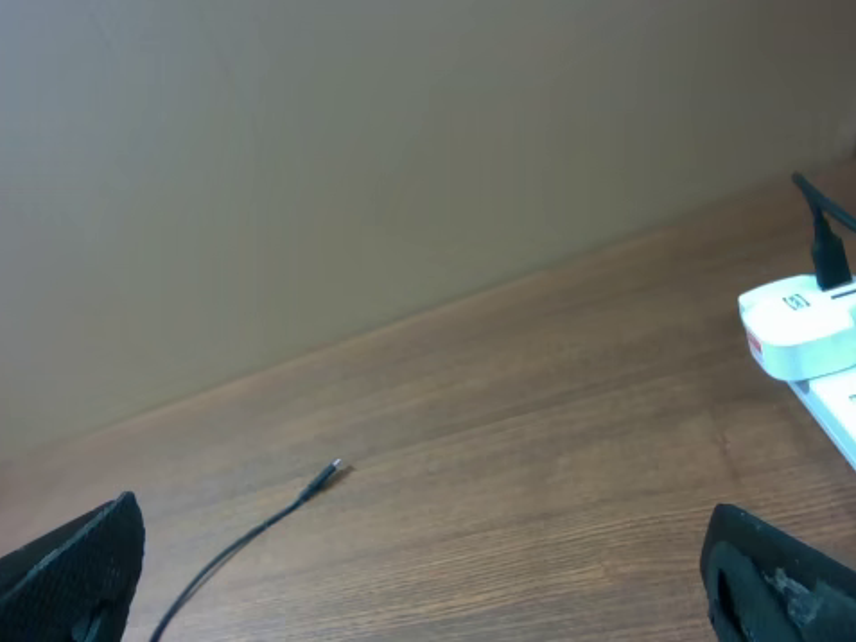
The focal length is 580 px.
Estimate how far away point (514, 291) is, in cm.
59.0
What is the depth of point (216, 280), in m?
0.652
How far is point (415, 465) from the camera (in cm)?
41.7
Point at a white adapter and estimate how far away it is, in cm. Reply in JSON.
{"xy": [817, 329], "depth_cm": 28.6}
